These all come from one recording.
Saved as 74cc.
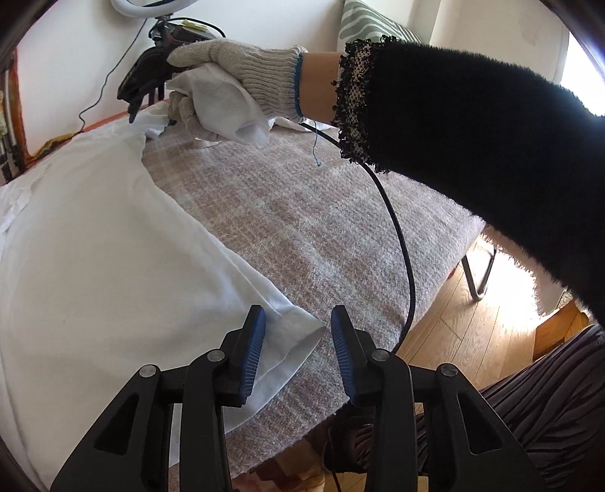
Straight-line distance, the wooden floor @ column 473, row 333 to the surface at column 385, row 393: 769 millimeters.
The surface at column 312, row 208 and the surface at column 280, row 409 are 150 millimeters apart.
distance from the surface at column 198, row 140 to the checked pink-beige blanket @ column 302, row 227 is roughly 177 millimeters
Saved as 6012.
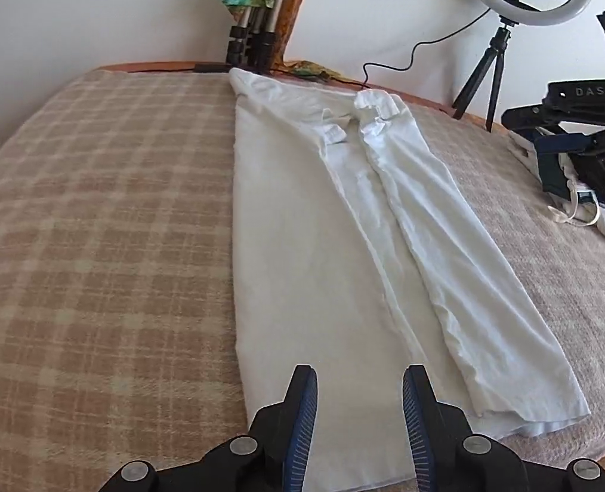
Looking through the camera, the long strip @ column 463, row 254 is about 277 millimeters away.
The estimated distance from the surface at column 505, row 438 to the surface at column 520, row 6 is 660 millimeters.
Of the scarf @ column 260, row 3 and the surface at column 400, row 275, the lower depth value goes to the surface at column 400, row 275.
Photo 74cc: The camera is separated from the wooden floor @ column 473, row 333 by 560 millimeters.
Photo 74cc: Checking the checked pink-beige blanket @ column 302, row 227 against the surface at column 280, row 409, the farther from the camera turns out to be the checked pink-beige blanket @ column 302, row 227.
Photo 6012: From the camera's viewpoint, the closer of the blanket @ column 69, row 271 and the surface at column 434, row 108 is the blanket @ column 69, row 271.
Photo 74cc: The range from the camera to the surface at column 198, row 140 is 235 millimeters.
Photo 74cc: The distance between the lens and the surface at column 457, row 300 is 634 millimeters.
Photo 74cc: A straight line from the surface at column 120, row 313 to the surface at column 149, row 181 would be 127 millimeters long.
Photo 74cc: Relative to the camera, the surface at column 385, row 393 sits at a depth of 59 millimeters.
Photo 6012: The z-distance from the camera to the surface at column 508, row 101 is 660 millimeters.
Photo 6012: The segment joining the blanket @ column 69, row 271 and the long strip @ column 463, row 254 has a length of 294 millimeters.
